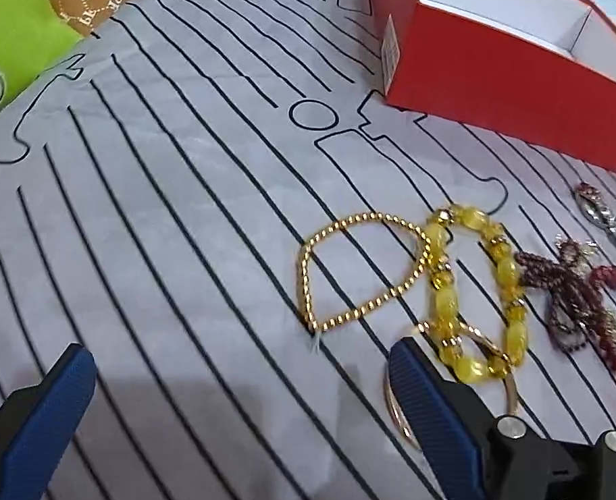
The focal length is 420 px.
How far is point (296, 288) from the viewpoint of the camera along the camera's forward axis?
0.523 feet

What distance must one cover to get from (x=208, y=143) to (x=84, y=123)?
0.064m

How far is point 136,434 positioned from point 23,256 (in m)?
0.084

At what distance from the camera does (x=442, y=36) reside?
0.596 feet

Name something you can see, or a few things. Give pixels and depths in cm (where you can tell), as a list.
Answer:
- yellow stone bracelet (475,293)
- open red box (519,88): 19.4 cm
- gold chain (364,273)

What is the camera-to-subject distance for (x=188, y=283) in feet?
0.497

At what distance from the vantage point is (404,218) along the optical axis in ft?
0.607

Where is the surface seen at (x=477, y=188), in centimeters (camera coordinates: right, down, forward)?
(8.9, -3.0, 20.3)

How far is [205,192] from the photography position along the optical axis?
0.172 meters

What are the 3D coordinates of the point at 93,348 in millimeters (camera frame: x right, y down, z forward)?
(-75, 37, 132)

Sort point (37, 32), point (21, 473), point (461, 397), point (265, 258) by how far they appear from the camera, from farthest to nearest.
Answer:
1. point (37, 32)
2. point (265, 258)
3. point (461, 397)
4. point (21, 473)

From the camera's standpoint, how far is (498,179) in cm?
20.9

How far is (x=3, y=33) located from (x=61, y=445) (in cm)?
23.4

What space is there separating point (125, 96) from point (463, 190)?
180 mm

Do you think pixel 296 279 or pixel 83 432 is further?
pixel 296 279

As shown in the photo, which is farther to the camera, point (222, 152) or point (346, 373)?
point (222, 152)

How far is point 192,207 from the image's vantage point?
0.167 metres

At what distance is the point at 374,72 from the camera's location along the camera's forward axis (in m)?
0.241
